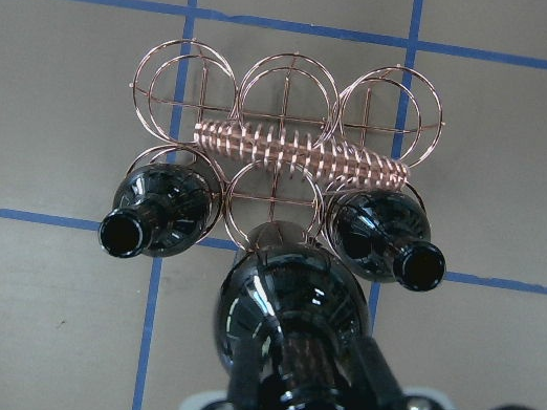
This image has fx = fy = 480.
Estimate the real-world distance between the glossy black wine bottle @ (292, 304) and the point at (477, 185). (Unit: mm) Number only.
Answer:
386
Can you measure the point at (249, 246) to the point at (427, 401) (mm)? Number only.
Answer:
244
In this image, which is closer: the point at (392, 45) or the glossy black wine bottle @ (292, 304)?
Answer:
glossy black wine bottle @ (292, 304)
